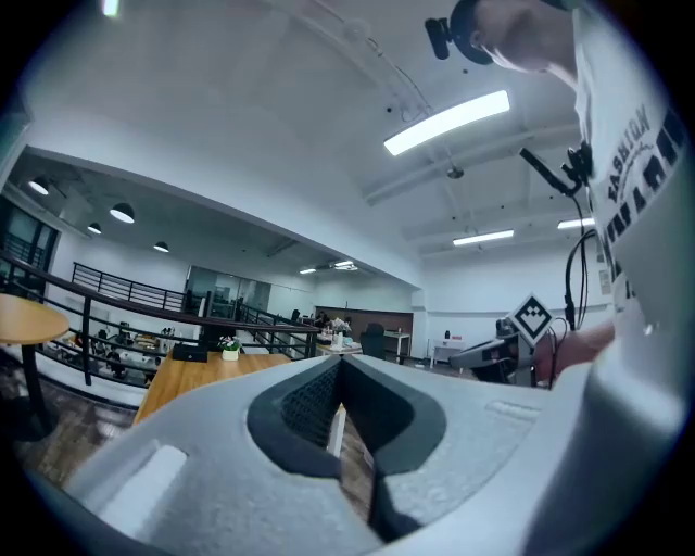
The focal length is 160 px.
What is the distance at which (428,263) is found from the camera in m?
4.868

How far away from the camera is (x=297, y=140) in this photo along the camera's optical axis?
6.735 feet

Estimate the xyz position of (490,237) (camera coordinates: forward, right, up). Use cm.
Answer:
(256.3, 291.8, 76.1)

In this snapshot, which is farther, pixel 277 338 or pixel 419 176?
pixel 277 338

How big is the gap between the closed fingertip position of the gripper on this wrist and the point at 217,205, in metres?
2.042

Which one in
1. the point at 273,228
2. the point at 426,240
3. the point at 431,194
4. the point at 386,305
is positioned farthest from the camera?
the point at 386,305

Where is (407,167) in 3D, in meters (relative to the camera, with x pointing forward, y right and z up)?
(2.395, 1.105, 1.841)

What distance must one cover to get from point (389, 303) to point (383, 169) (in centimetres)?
429.5

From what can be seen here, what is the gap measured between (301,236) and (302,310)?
19.071 feet

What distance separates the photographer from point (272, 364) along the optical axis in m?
1.187

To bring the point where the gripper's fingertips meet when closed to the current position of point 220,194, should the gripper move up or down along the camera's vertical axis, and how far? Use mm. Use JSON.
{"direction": "up", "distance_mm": 905}

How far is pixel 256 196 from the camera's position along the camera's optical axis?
1674 millimetres

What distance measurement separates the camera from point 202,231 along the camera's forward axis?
4945 mm

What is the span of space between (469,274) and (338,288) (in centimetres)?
511.6

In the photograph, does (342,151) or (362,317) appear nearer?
(342,151)

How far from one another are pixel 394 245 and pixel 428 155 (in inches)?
80.11

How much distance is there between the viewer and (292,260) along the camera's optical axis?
24.072 ft

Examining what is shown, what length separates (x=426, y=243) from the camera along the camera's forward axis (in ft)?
14.208

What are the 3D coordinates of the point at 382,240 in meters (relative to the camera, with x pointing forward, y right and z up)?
(3.379, 0.845, 0.746)

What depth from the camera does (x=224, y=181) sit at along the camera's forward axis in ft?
4.638

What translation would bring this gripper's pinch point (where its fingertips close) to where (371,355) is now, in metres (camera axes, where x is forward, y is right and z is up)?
(1.843, 0.362, -0.971)

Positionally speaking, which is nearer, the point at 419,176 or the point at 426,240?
the point at 419,176

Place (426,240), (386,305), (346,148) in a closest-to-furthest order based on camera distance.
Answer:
(346,148) → (426,240) → (386,305)

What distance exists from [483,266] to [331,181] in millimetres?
4389

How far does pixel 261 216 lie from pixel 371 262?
202.6 centimetres

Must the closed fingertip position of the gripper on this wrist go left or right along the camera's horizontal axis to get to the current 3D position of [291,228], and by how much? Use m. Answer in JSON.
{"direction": "left", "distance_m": 0.650}

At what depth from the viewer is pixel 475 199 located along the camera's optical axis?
2506 millimetres
